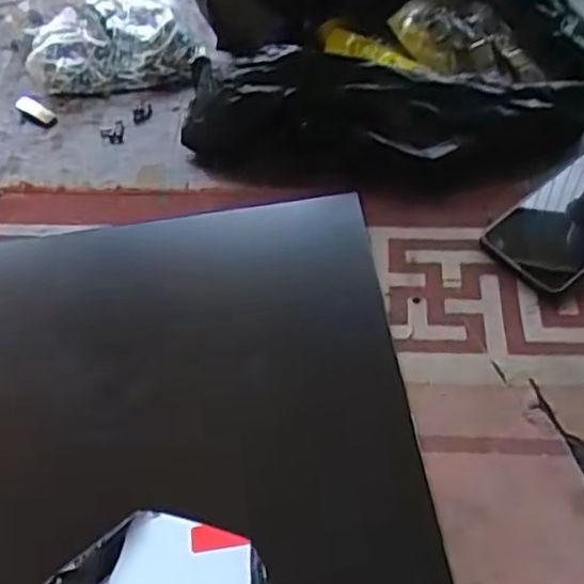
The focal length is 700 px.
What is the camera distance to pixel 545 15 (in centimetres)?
61.0

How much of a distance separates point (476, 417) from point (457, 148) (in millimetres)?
232

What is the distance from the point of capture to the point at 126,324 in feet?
2.066

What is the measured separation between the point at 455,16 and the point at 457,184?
0.163 m

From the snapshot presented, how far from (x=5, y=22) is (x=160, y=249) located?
0.362 m

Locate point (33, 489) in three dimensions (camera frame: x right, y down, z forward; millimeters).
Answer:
(-245, 188, 660)

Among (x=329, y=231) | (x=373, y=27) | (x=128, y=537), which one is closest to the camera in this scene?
(x=128, y=537)

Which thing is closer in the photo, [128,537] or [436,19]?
[128,537]

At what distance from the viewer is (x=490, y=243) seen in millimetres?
563

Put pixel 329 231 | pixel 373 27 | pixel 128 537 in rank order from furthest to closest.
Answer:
pixel 373 27
pixel 329 231
pixel 128 537

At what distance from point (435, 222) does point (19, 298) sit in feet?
1.197

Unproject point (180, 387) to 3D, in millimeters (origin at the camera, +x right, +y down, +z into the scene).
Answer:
(-104, 89, 654)

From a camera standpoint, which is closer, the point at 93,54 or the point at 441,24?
the point at 441,24

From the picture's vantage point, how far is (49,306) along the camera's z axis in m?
0.618

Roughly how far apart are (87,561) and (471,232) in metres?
0.380

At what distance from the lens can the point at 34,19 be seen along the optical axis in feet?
2.472

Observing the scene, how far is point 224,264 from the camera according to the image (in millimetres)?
613

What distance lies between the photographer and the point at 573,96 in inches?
24.01

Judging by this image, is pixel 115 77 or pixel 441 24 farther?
pixel 115 77

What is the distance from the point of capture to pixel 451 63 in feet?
2.093

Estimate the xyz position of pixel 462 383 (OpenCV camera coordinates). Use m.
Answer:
(0.125, 0.067, 0.512)

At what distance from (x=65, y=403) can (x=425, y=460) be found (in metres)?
0.346

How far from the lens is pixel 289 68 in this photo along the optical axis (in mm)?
594
